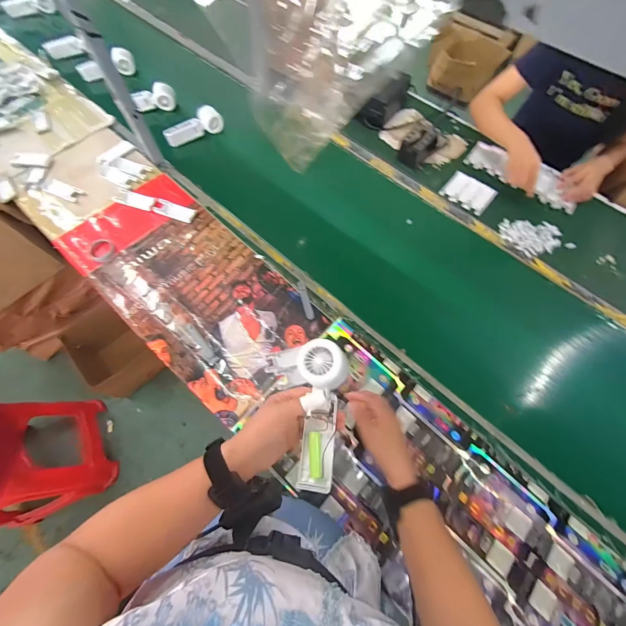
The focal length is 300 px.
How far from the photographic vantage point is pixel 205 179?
1.018 metres

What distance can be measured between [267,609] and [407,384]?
0.475m

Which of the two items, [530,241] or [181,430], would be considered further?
[181,430]

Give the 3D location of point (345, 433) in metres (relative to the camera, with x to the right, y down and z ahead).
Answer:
(0.062, 0.230, 0.573)

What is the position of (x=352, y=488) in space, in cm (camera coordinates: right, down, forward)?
(7.1, 32.1, 54.6)

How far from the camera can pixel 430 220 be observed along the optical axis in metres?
0.795

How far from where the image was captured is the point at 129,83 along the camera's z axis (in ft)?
3.315

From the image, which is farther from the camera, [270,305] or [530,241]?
[530,241]

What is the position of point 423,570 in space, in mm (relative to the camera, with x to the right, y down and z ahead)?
(122, 286, 332)

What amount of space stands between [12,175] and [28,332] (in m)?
0.635

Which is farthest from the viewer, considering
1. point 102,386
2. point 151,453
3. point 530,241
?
point 151,453

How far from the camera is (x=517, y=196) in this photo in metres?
0.810

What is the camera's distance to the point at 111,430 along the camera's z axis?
1.224 m

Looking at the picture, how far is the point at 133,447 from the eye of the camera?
4.107 feet

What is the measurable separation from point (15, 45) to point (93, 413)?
1.322 metres

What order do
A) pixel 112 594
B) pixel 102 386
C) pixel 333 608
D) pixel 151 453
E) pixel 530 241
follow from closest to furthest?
1. pixel 333 608
2. pixel 112 594
3. pixel 530 241
4. pixel 102 386
5. pixel 151 453

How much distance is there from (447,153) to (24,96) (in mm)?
1277

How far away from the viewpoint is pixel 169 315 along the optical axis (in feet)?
2.195

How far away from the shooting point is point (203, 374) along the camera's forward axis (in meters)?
0.616

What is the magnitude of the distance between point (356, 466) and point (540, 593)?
0.343 meters

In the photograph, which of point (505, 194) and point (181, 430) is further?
point (181, 430)

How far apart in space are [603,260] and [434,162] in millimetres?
495

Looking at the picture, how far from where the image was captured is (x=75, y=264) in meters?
0.719
